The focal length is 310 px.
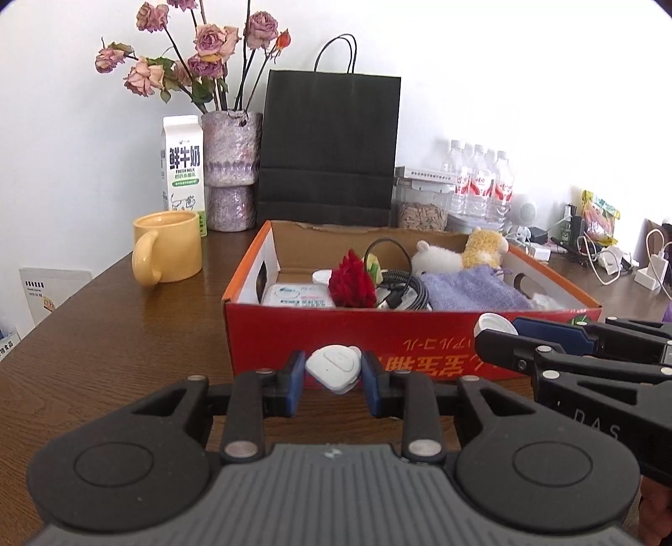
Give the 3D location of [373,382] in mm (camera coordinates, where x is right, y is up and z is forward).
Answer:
(14, -36, 107)

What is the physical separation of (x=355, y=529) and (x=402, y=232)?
39.0 centimetres

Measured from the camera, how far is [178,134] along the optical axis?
46.1 cm

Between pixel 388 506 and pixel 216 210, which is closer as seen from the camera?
pixel 388 506

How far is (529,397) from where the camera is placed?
0.689 feet

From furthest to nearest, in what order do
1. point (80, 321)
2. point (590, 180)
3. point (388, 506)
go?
1. point (590, 180)
2. point (80, 321)
3. point (388, 506)

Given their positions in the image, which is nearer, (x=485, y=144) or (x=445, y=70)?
(x=445, y=70)

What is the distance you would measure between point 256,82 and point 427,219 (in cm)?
45.3

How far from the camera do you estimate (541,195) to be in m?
0.691

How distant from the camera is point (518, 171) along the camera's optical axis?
667 millimetres

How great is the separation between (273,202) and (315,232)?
0.716 ft

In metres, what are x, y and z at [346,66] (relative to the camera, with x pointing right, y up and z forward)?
(0.026, 0.459, 0.561)

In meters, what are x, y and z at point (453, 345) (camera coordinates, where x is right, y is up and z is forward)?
(0.084, -0.046, 0.207)

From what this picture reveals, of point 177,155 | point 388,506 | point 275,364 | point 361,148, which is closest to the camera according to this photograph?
point 388,506

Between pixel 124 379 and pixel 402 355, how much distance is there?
21.6 cm

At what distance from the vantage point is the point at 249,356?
0.200 m

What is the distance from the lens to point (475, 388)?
85 mm

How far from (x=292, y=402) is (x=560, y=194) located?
36.26 inches

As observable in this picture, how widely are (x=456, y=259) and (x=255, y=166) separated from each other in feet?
1.336

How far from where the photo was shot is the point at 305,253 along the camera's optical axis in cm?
40.8

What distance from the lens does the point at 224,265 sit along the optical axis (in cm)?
43.2

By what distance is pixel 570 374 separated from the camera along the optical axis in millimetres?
87

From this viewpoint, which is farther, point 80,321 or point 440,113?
point 440,113
